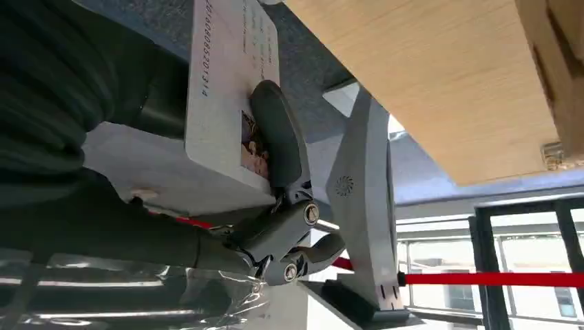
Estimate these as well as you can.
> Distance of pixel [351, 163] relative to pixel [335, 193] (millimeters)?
about 128 millimeters
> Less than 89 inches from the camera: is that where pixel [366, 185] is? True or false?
true
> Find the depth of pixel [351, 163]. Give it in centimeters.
about 112.3 centimeters
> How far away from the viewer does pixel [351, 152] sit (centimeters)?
about 114.1 centimeters
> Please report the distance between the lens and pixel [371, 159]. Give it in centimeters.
about 112.5 centimeters
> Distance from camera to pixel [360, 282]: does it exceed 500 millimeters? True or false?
true
